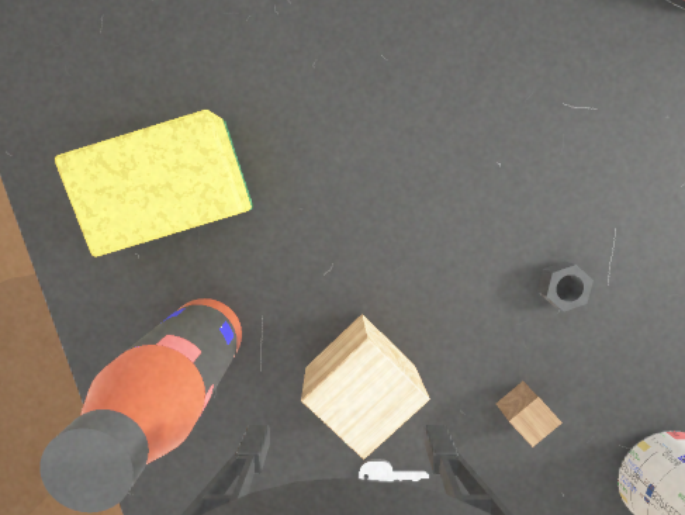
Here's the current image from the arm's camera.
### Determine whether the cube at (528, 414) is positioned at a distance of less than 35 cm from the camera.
yep

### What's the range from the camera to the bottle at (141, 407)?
17.1 cm

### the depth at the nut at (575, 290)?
28.7 cm

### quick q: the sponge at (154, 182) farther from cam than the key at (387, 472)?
nope

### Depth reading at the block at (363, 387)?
25.0 cm

